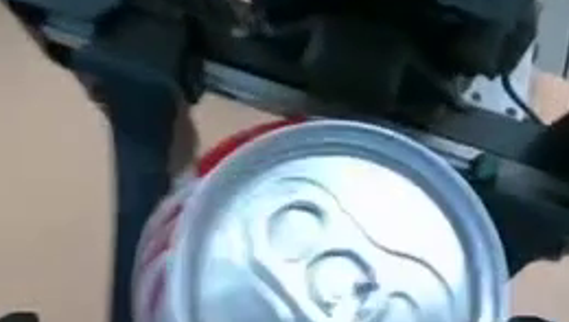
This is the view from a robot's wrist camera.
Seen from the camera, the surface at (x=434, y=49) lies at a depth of 7 in.
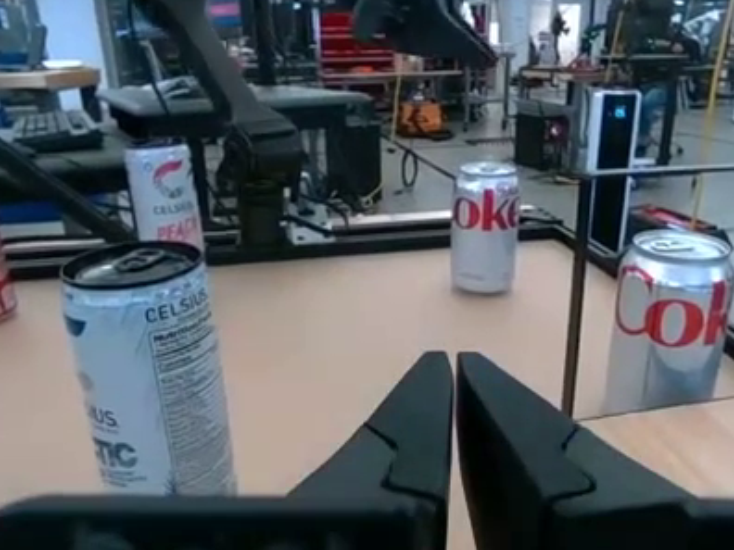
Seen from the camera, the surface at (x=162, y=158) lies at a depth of 22 in.
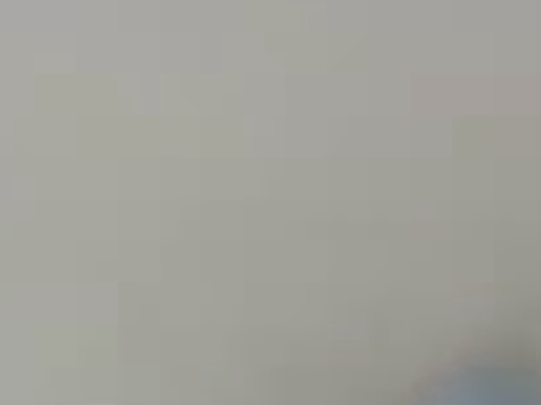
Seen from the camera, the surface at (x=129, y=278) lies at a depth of 10 in.
